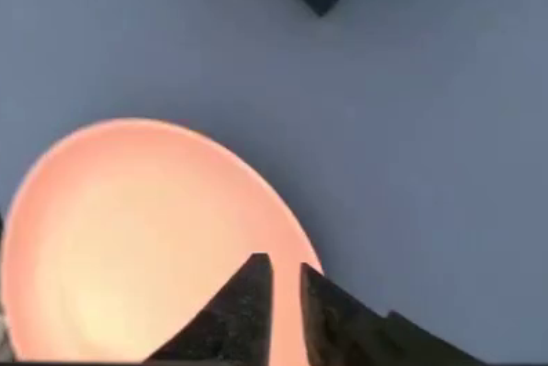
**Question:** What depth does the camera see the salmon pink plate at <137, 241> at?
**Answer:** 0.246 m

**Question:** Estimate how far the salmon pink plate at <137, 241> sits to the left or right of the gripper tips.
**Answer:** left 0.064 m

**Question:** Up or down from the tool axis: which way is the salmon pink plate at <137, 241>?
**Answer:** down

